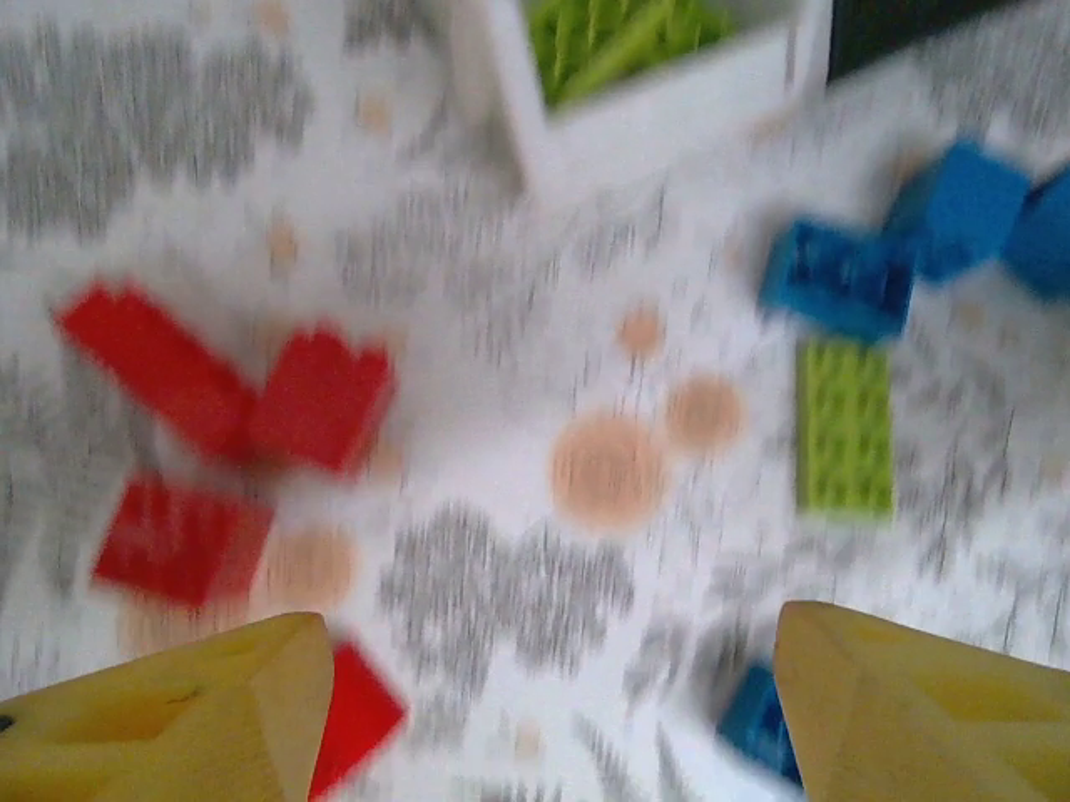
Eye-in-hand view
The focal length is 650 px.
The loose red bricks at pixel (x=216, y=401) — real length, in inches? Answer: I'd put the loose red bricks at pixel (x=216, y=401) at 2.6 inches.
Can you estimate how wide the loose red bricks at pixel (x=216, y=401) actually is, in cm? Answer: My estimate is 2.5 centimeters.
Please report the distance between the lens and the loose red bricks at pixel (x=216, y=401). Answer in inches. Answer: I'd estimate 7.6 inches.
